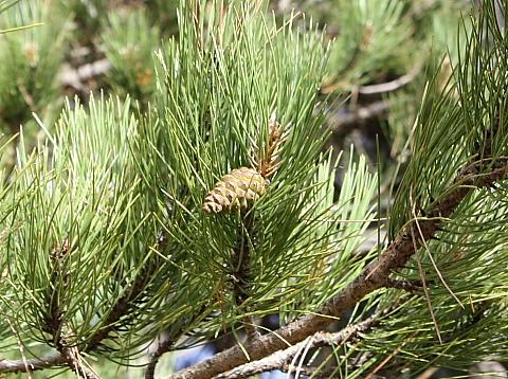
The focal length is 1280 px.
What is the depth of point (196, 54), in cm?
115.9
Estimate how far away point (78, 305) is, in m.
1.182
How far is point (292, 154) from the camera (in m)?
1.142
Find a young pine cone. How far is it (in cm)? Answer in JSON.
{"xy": [235, 191], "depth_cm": 108.8}
